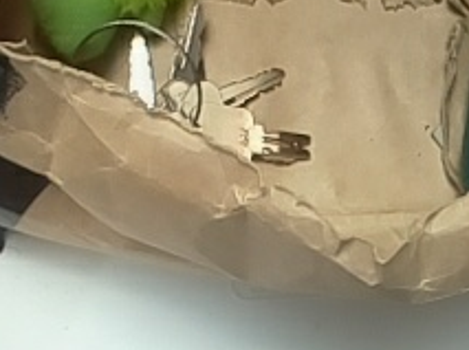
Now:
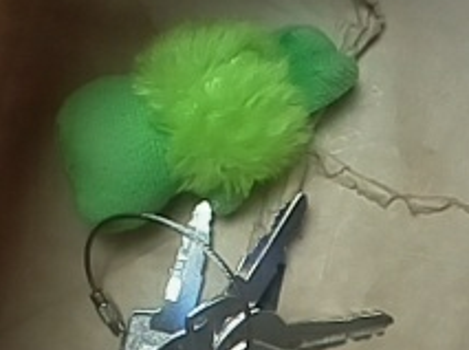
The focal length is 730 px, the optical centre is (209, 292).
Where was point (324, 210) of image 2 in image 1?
[215, 18]
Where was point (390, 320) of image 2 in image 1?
[283, 72]
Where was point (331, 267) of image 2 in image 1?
[233, 52]
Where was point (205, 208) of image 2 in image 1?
[138, 38]
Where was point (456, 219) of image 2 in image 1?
out of view
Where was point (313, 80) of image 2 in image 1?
out of view
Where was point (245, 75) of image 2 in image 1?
out of view
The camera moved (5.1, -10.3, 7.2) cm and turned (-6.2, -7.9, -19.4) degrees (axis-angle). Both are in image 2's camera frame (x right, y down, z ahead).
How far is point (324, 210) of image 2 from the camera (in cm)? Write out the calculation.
Match in image 1: (215, 18)
Lens distortion: small
Corrected for the turn = (215, 18) rotated by (6.2, 7.9, 19.4) degrees = (429, -45)
Shift in y = -45 − 210 = -255 px
Pixels from centre = -45 − 292 = -337 px
Depth = (focal length × move down − pixels from centre × move ahead) / shift = (730 × (-10.3) − (-337) × 7.2) / (-255) = (-7519 − (-2426.4)) / (-255) = -5092.6 / (-255) = 20.0 cm
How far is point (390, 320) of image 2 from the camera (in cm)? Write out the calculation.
Match in image 1: (283, 72)
Lens distortion: small
Corrected for the turn = (283, 72) rotated by (6.2, 7.9, 19.4) degrees = (478, 33)
Shift in y = 33 − 320 = -287 px
Pixels from centre = 33 − 292 = -259 px
Depth = (focal length × move down − pixels from centre × move ahead) / shift = (730 × (-10.3) − (-259) × 7.2) / (-287) = (-7519 − (-1864.8)) / (-287) = -5654.2 / (-287) = 19.7 cm
